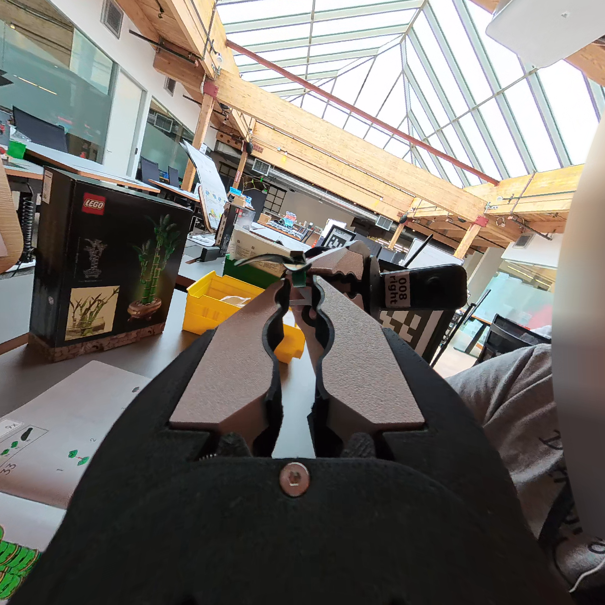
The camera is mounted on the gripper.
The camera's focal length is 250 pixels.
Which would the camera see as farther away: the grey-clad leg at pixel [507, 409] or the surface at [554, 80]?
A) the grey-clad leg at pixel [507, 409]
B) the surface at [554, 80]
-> B
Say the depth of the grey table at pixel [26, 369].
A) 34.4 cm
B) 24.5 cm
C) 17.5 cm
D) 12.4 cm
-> A
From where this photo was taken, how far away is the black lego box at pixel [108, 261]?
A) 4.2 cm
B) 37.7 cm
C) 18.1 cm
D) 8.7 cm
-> B
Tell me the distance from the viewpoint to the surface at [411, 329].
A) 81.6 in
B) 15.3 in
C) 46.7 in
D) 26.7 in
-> D
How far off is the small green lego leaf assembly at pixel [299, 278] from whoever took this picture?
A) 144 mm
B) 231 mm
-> A
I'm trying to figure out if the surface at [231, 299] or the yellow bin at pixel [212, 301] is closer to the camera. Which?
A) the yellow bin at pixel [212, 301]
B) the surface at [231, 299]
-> A
